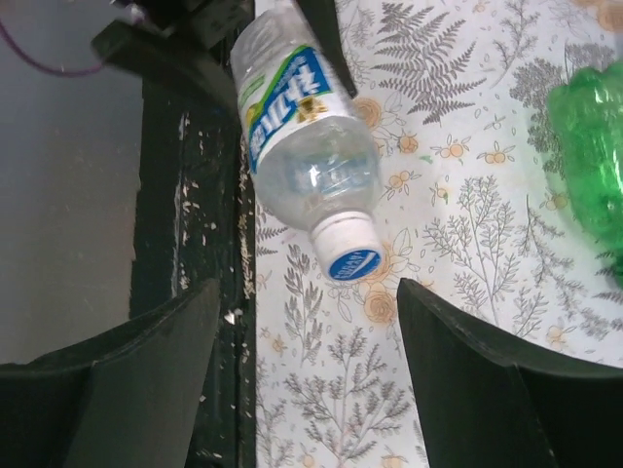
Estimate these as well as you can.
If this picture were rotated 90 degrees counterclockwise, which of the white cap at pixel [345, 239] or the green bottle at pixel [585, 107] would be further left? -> the green bottle
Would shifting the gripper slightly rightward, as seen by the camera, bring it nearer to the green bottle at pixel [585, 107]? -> yes
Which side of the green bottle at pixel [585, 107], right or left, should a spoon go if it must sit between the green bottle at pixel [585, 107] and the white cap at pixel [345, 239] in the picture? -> left
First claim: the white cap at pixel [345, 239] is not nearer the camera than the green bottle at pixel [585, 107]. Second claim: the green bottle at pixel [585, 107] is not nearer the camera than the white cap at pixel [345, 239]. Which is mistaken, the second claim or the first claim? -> the first claim
